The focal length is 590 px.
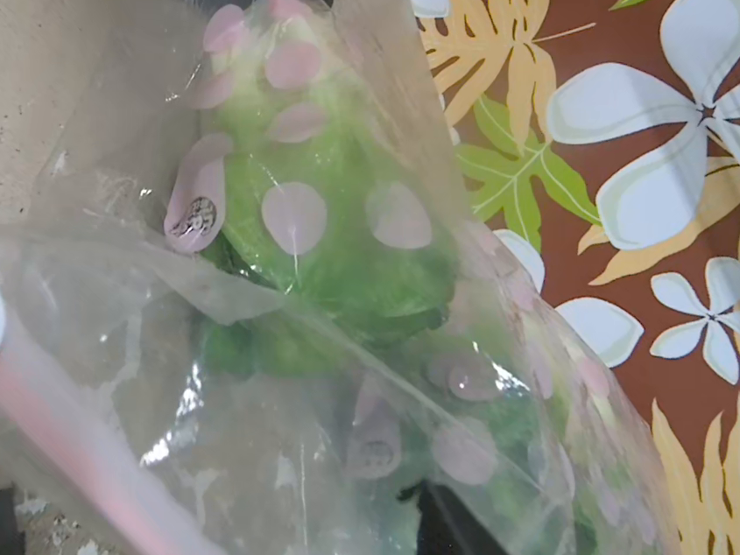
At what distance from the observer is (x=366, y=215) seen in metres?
0.215

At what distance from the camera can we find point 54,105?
0.216 metres

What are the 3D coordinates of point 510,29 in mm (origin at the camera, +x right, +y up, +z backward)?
(160, 279, -737)

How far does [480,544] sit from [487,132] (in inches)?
26.88

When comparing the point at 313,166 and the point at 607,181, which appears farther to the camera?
the point at 607,181

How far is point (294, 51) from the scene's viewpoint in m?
0.242

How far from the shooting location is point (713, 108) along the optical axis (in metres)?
0.635

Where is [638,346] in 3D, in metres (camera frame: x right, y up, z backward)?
(0.236, -0.052, -0.644)

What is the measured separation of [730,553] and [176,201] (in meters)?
0.562

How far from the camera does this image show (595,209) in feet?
2.208

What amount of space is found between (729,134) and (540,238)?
0.181 m

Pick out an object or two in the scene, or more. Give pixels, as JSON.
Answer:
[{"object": "pink zip strip", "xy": [107, 481]}]

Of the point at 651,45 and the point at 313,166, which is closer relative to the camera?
the point at 313,166

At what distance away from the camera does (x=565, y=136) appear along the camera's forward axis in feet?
2.278

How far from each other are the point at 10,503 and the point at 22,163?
6.01 inches

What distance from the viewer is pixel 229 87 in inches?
9.48

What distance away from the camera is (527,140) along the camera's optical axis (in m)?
0.712
